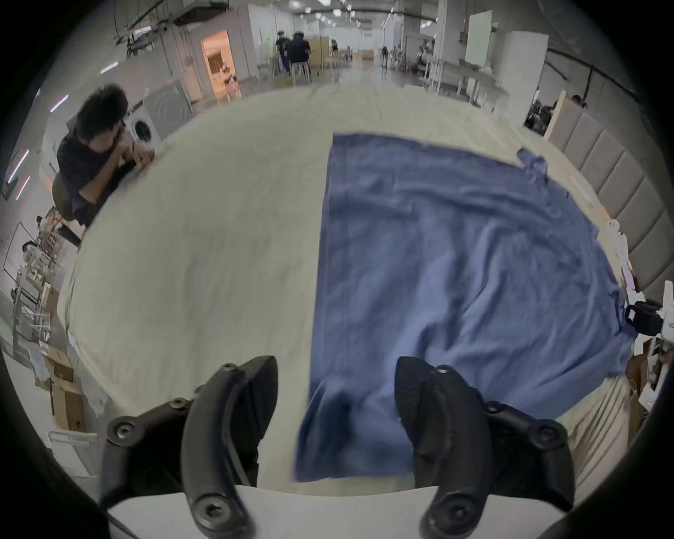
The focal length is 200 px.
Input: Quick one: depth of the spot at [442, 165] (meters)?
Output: 0.234
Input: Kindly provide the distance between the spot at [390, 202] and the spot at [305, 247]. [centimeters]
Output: 10.3
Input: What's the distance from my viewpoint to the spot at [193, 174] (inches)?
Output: 10.6
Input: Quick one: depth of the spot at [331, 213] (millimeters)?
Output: 196
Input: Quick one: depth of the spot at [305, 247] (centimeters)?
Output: 17.6
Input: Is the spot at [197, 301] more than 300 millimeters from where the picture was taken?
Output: no
